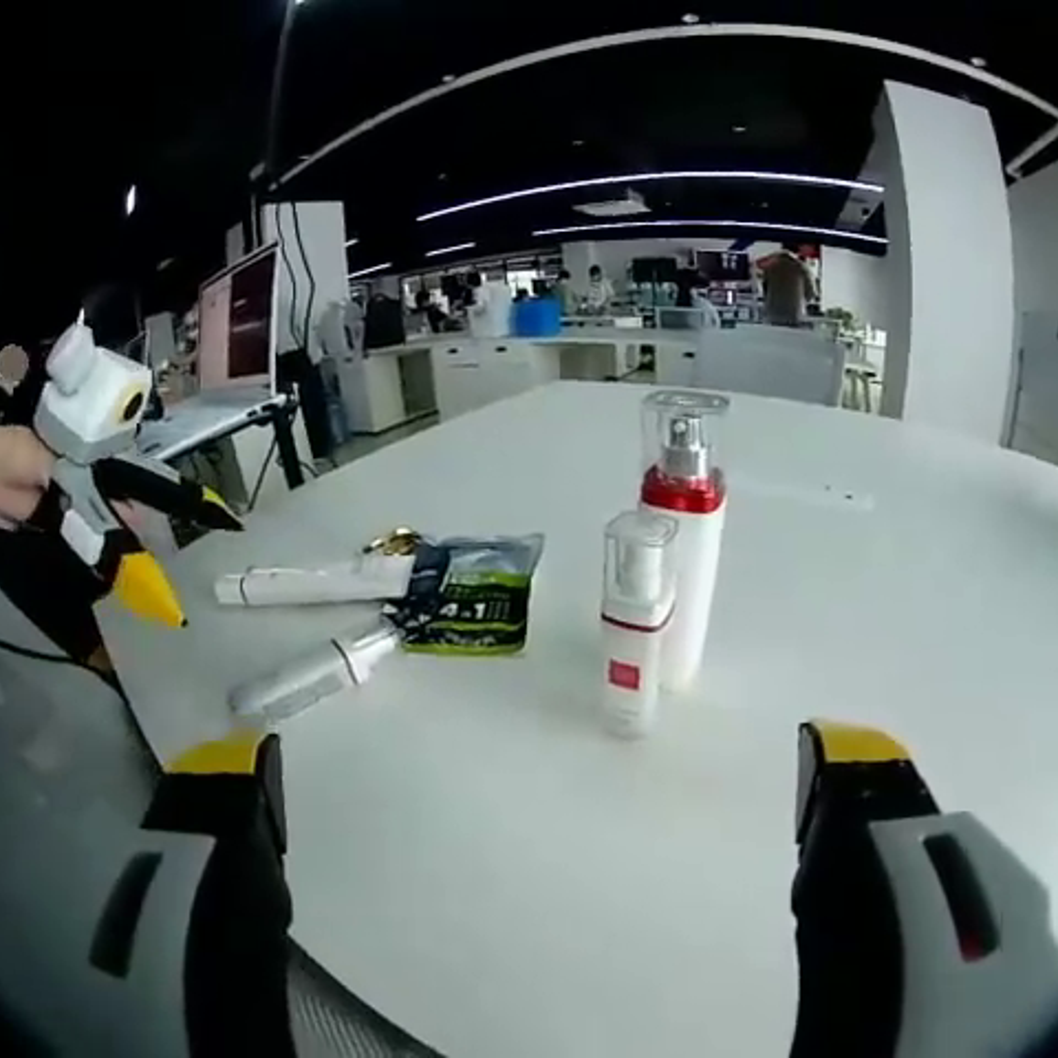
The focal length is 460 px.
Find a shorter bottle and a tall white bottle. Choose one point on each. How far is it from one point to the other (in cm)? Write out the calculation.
Shorter bottle: pixel (638, 589), depth: about 18.4 cm
Tall white bottle: pixel (682, 486), depth: about 20.1 cm
Offset across the image: about 5.0 cm
Depth offset = 20.1 - 18.4 = 1.7 cm
Total distance = sqrt(offset across the image^2 + depth offset^2) = sqrt(5.0^2 + 1.7^2) = 5.3 cm
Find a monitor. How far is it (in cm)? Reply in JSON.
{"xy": [236, 298], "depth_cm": 57.4}
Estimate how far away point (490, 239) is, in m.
4.88
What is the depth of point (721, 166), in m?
3.26
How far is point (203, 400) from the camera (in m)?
0.70
